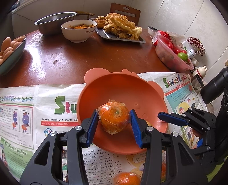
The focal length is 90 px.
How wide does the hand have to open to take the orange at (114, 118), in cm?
4cm
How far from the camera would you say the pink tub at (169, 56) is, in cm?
24cm
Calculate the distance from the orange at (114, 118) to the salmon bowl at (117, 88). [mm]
74mm
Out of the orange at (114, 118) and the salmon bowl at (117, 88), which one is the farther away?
The salmon bowl
